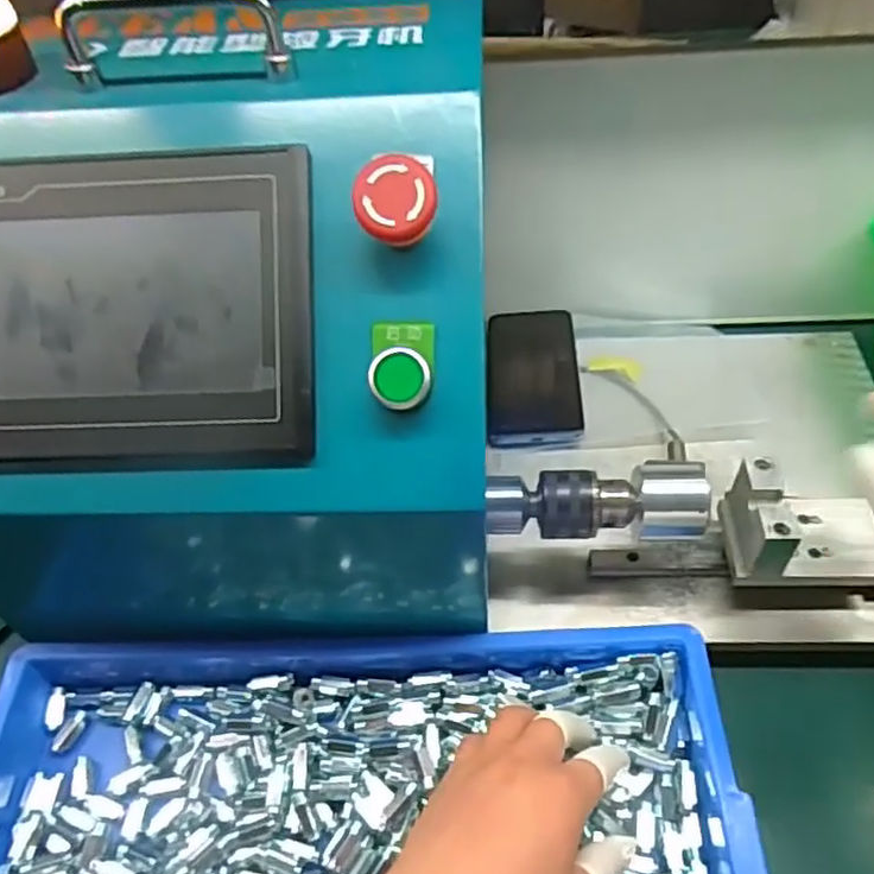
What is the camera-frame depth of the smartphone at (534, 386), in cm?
60.3
